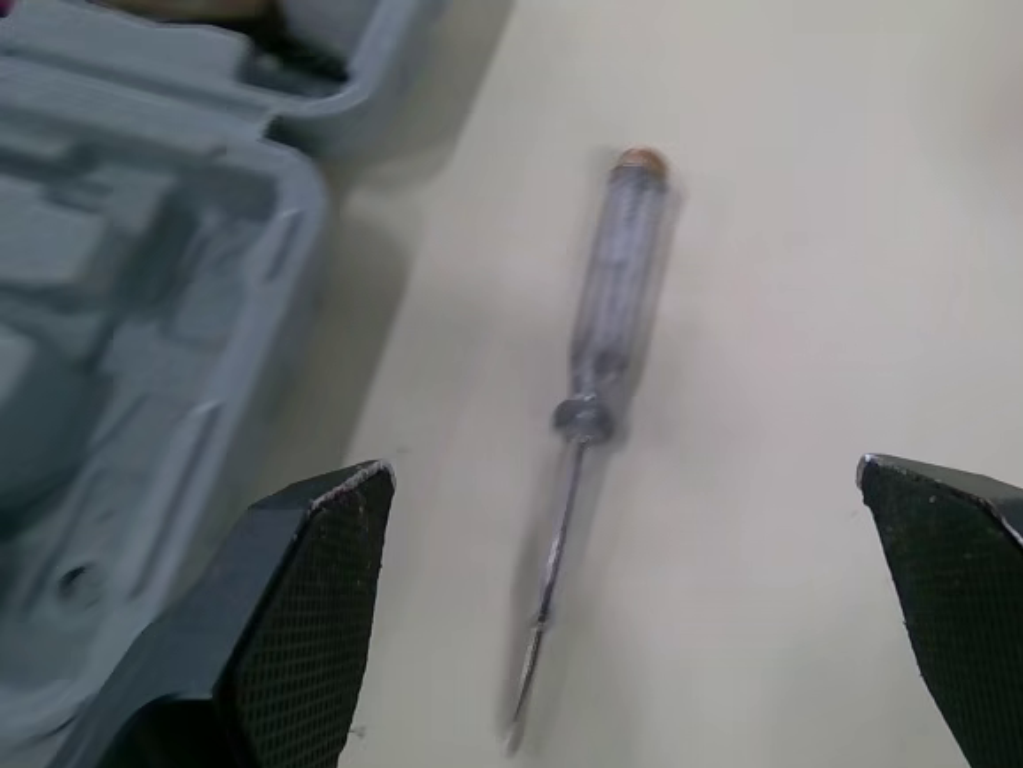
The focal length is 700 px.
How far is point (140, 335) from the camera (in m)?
0.14
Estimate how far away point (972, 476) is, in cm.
8.3
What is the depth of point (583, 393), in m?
0.15
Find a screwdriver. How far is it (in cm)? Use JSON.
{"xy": [615, 292], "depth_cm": 15.7}
